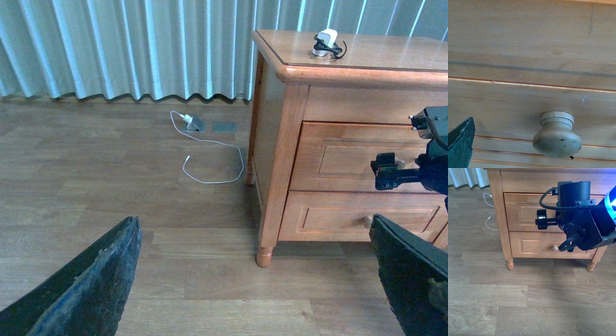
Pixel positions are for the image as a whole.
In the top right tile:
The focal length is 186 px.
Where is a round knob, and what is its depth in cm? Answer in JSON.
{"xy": [557, 134], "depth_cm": 8.7}
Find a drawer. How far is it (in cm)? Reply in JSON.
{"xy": [500, 96], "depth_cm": 8.7}
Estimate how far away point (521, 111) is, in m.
0.097
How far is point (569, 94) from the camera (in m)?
0.082
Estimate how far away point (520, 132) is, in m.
0.120
